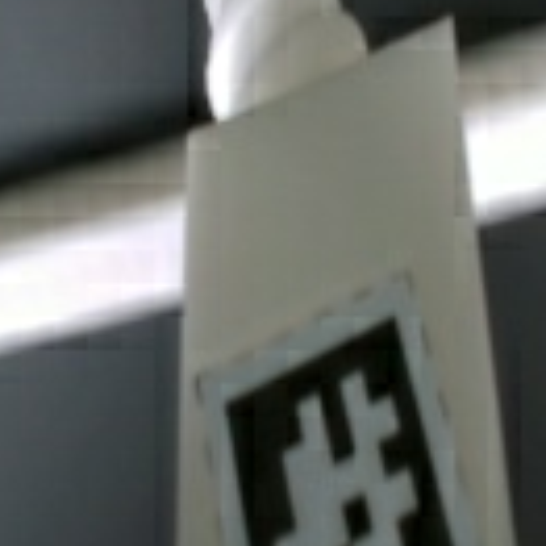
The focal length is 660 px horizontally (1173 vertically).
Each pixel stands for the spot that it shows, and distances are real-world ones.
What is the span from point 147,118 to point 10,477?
0.364 feet

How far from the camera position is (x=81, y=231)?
22.8 cm

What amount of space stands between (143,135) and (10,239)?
50 millimetres

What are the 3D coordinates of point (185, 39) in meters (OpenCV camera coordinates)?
(-0.030, -0.045, 0.227)

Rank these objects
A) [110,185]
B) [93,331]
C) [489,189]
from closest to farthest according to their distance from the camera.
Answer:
[489,189]
[110,185]
[93,331]

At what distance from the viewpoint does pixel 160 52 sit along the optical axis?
22.8cm

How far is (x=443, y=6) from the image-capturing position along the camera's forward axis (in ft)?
0.72

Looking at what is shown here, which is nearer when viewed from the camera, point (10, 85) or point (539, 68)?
point (539, 68)

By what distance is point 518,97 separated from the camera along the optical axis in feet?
0.69

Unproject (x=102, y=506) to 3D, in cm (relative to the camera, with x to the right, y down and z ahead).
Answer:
(-7.3, 5.6, 28.1)

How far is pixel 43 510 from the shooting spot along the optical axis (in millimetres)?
282

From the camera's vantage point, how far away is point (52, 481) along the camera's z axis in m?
0.28

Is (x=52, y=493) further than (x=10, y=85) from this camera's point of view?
Yes

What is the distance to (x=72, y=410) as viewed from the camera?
0.27m

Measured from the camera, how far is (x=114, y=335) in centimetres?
25.6

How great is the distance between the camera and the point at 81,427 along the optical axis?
270 mm

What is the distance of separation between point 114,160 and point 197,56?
3.7cm

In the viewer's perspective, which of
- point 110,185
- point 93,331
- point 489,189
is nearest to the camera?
point 489,189

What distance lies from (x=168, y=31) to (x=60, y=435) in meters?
0.11

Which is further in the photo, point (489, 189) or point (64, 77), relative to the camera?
point (64, 77)

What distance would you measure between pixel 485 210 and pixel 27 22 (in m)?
0.16

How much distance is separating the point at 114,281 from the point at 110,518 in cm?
8.0

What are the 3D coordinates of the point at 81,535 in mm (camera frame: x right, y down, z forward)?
(-83, 64, 286)
